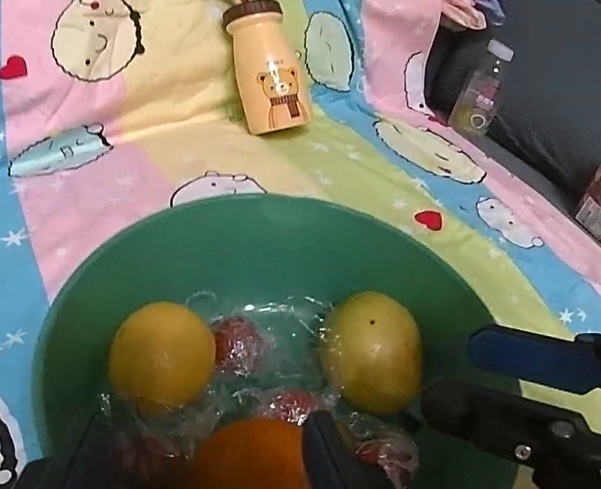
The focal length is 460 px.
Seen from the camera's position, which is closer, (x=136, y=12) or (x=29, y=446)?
(x=29, y=446)

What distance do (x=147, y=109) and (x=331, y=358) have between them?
0.34m

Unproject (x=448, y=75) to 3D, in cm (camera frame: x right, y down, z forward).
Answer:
(27.1, -30.0, 74.1)

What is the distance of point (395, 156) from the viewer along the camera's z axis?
0.51 m

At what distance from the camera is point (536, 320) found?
13.52 inches

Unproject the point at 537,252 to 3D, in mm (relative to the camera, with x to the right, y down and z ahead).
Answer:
(253, 1, 437)

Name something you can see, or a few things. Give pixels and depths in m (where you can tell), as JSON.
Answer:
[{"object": "clear bottle", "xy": [479, 92]}, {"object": "yellow bear bottle", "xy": [268, 70], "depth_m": 0.427}, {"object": "green bowl", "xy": [268, 237], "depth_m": 0.252}]

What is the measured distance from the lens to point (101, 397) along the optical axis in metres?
0.18

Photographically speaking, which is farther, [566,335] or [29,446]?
[566,335]

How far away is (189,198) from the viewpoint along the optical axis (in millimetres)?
349

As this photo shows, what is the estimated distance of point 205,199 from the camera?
0.758 feet

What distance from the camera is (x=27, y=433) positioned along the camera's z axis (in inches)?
7.25

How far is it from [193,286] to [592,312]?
0.38 meters

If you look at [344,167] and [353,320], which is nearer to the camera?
[353,320]

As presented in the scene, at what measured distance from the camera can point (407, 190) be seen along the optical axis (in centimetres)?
44.2

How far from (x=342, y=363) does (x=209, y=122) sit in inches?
13.38

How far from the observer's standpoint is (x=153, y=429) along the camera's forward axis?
18.6 centimetres

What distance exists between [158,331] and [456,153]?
0.51 metres
